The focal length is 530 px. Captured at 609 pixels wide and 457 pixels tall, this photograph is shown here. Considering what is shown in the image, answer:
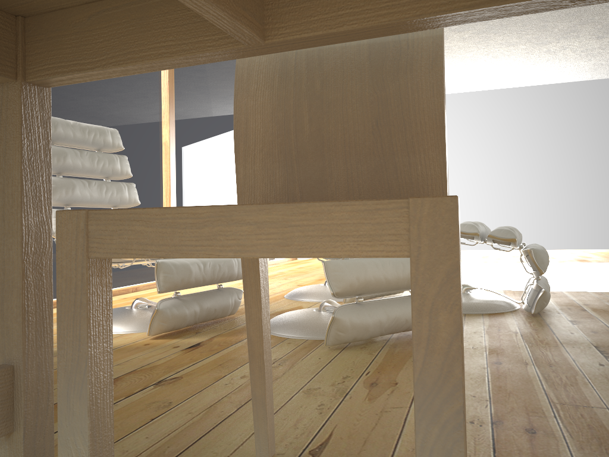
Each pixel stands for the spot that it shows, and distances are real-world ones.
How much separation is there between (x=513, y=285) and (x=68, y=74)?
328cm

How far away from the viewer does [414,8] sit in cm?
55

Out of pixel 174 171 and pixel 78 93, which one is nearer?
pixel 78 93

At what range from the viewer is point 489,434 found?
104 cm

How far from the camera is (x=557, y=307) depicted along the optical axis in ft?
8.32

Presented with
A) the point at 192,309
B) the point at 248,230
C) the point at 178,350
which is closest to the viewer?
the point at 248,230

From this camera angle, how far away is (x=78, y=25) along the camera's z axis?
0.71m

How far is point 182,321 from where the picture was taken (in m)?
2.08

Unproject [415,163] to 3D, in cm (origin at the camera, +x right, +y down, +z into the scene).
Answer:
(17, -8, 82)

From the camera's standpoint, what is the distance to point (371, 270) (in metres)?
1.82

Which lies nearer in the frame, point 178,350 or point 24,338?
point 24,338

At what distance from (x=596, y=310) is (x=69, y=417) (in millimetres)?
2478

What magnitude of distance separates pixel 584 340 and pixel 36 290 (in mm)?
1773

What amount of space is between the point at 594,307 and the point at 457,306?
247 centimetres

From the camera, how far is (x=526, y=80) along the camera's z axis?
24.9 feet

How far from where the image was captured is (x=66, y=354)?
54cm

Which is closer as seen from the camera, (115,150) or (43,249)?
(43,249)

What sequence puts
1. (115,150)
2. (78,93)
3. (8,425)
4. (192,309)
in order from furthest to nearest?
(78,93)
(115,150)
(192,309)
(8,425)

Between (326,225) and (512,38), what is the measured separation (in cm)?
615

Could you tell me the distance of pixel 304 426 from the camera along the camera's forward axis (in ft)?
3.60

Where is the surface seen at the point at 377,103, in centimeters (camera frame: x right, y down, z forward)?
(12, -17, 84)

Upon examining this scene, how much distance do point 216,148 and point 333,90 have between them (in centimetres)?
405

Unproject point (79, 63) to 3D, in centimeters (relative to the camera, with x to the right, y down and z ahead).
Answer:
(-30, -20, 71)
